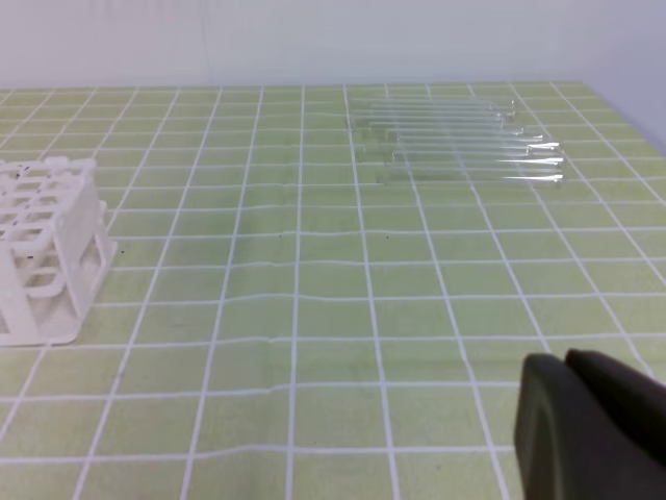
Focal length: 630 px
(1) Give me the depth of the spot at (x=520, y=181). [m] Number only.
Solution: 0.521
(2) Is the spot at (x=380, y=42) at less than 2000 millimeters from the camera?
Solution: yes
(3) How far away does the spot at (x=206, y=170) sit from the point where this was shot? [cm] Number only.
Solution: 54.4
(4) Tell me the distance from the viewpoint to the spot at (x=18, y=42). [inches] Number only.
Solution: 27.7
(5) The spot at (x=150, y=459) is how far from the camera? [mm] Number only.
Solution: 290
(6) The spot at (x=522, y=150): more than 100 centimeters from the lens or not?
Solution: no
